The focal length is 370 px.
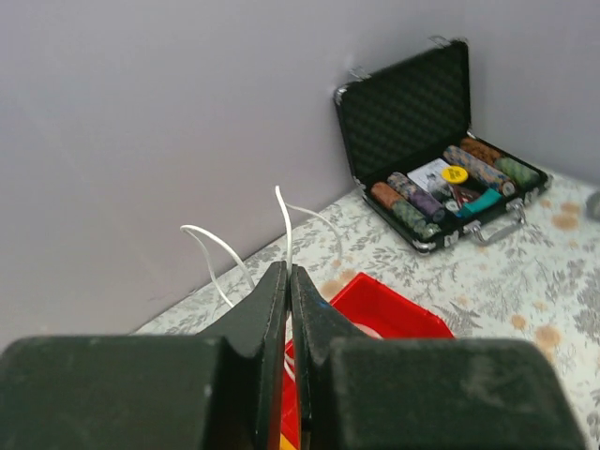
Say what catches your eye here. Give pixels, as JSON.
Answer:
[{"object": "thin white wire", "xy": [288, 226]}]

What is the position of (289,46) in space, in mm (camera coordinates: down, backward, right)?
(-298, -599, -6)

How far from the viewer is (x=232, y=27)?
0.535 m

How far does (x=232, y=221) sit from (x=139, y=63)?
1.021 feet

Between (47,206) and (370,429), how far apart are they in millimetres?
596

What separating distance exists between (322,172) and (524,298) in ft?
1.402

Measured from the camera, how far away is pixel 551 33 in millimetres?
655

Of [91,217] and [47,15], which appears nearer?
[47,15]

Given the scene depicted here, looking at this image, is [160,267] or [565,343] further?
[160,267]

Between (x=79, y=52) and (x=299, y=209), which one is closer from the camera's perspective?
(x=79, y=52)

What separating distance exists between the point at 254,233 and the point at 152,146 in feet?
0.893

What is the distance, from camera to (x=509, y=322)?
54.0 cm

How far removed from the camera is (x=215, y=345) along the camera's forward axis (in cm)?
3.3

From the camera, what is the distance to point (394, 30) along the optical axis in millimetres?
700

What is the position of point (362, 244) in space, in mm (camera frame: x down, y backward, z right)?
(31, -716, 136)

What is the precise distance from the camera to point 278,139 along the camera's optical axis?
0.672 m

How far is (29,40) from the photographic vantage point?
1.373ft

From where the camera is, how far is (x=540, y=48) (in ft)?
2.235
